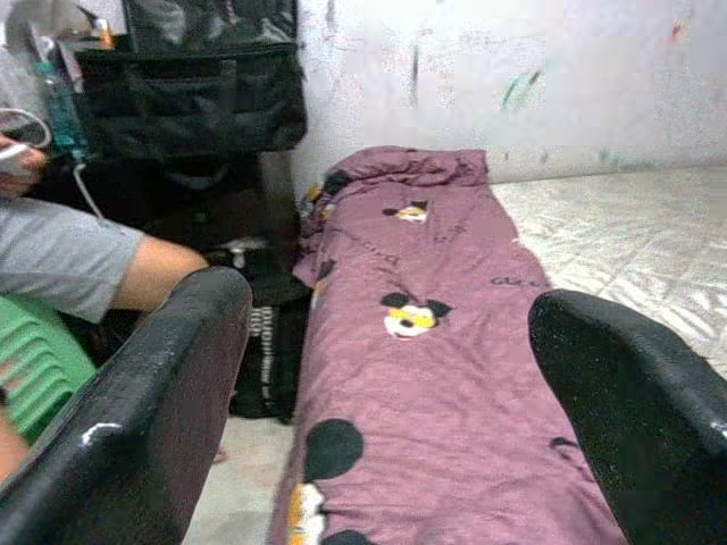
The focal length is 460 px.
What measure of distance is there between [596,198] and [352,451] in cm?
106.4

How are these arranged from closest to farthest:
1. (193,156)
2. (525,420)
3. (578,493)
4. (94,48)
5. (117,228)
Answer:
(578,493) → (525,420) → (117,228) → (193,156) → (94,48)

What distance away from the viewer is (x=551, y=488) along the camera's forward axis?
0.418 metres

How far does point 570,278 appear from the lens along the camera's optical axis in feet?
2.944

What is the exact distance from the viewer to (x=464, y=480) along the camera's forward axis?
1.622ft

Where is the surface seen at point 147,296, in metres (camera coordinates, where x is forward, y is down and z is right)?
(0.844, 0.047, -0.399)

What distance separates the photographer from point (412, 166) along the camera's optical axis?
1.353m

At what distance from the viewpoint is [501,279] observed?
871mm

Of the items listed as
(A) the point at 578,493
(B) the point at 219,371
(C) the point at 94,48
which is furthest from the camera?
(C) the point at 94,48

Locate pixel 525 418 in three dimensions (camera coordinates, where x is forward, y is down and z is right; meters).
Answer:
(0.568, 0.182, 0.198)

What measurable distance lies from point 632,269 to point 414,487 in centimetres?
67.2

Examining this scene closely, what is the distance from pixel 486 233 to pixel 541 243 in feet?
0.423

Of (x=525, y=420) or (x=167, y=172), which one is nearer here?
(x=525, y=420)

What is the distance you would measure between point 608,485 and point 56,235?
2.936ft

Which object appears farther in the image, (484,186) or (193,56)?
(484,186)

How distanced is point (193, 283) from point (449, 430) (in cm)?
52.8

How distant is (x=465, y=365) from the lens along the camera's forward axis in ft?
2.202

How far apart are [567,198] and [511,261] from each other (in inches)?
19.46

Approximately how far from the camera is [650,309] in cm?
78.1

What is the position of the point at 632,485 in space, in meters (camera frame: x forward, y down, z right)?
(0.070, 0.033, 0.041)

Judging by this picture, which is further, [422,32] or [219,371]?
[422,32]

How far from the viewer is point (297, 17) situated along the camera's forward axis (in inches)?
49.01

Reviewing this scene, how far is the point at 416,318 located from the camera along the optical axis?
79.7 centimetres
